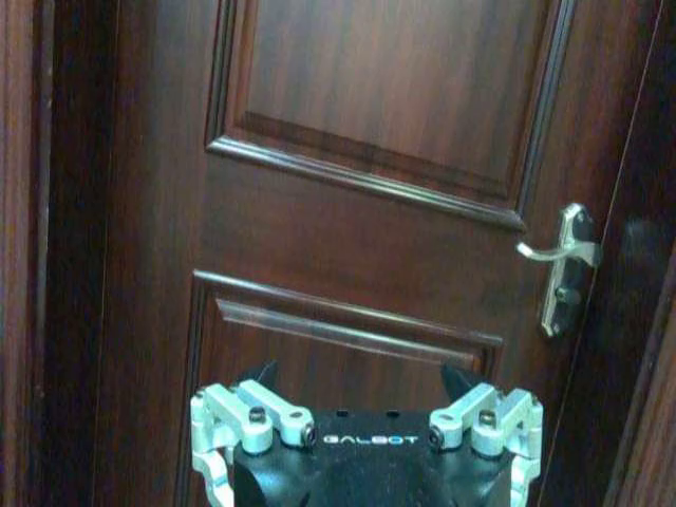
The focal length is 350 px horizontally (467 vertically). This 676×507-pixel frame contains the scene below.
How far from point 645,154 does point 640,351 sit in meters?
0.20

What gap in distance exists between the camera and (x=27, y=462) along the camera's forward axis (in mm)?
391

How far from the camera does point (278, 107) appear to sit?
1.481 feet

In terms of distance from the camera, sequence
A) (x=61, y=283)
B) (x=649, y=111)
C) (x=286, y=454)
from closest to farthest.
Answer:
(x=286, y=454) < (x=61, y=283) < (x=649, y=111)

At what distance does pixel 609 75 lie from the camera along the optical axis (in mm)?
473

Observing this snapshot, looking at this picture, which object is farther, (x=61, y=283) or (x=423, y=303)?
(x=423, y=303)

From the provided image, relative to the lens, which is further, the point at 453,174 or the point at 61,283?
the point at 453,174

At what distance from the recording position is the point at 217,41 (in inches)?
17.16

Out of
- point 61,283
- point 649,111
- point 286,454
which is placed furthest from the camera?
point 649,111

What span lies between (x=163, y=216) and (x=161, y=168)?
0.05 m

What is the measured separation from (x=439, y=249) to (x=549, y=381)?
24.4 centimetres

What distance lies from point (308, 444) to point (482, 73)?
458mm

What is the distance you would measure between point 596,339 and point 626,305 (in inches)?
2.17

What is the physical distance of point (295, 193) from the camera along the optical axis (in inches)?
18.33

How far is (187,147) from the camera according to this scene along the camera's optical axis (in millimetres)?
450

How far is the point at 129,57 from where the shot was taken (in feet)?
1.41

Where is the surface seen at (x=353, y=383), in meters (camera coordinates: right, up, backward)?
(0.014, -0.143, -0.510)

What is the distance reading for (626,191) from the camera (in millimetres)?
473

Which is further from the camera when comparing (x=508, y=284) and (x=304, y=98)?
(x=508, y=284)

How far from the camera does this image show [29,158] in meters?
0.34

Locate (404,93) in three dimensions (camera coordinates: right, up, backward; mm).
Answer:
(81, 164, -460)

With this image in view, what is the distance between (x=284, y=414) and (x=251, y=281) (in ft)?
1.18

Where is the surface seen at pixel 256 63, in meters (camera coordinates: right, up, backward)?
(-0.114, 0.187, -0.443)
